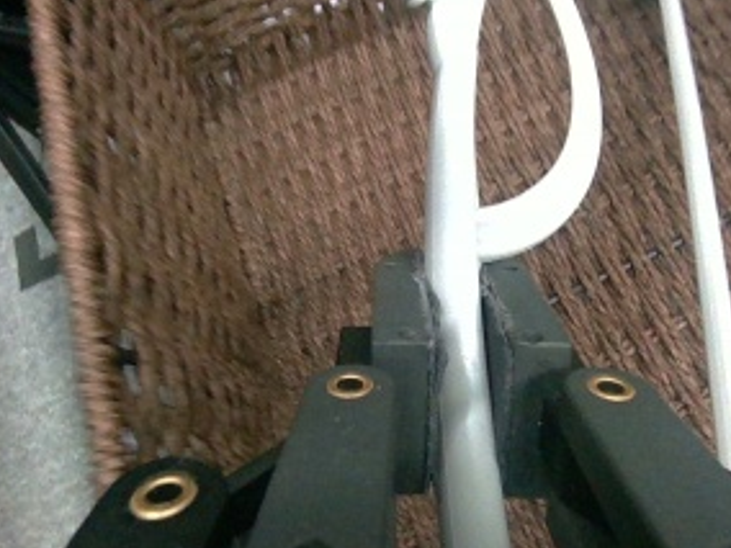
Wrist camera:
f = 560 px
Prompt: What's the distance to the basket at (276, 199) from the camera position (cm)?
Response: 25.4 cm.

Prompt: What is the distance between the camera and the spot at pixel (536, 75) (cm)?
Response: 24.6 cm.

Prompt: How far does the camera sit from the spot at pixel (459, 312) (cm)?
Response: 9.1 cm.

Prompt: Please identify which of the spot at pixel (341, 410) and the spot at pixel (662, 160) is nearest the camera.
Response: The spot at pixel (341, 410).

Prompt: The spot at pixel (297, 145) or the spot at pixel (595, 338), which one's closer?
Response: The spot at pixel (595, 338).

